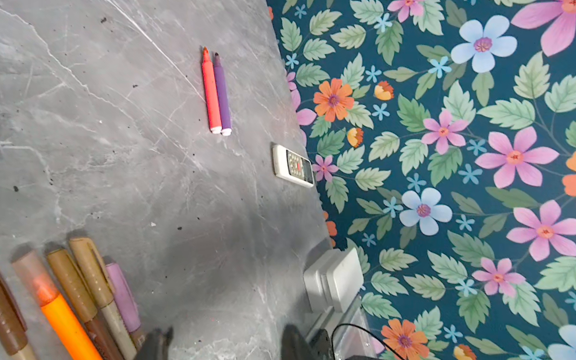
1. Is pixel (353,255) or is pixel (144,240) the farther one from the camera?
pixel (353,255)
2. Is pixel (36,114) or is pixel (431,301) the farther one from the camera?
pixel (431,301)
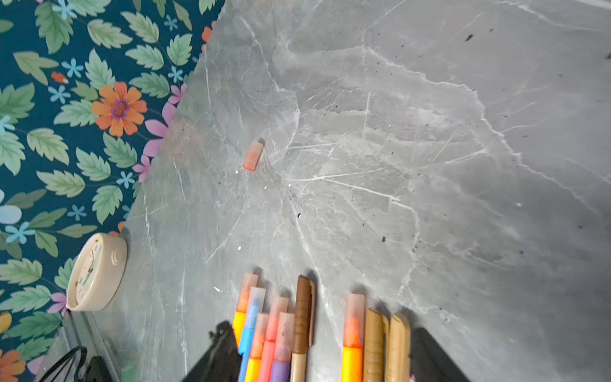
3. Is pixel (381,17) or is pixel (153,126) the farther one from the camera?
pixel (153,126)
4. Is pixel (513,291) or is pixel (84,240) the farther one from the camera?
pixel (84,240)
